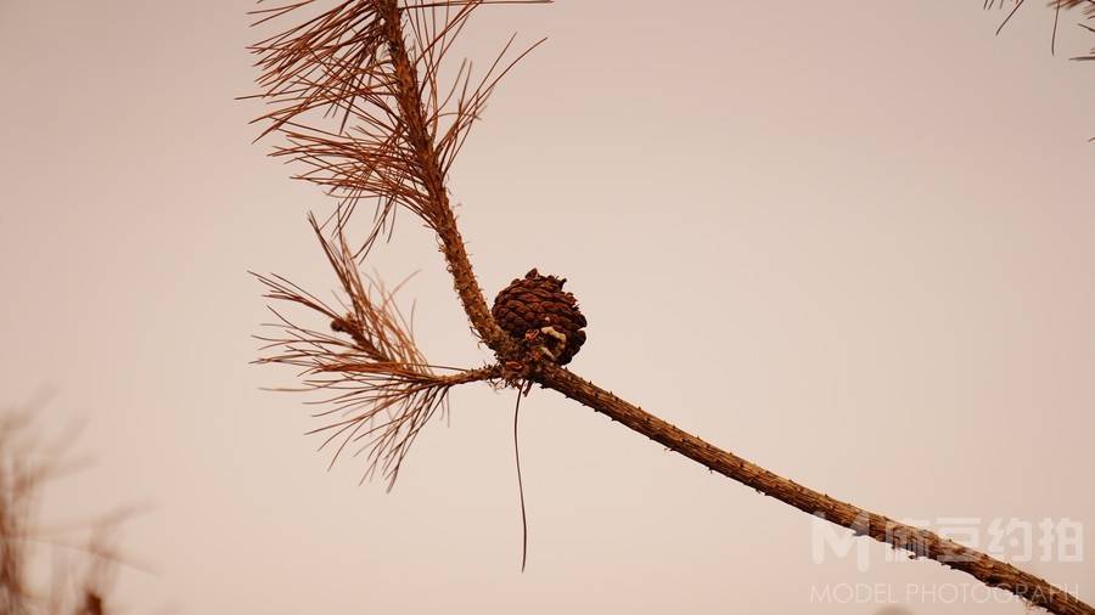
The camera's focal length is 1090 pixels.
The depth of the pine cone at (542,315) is 52.8 centimetres.
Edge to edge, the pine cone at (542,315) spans 4.7 centimetres.
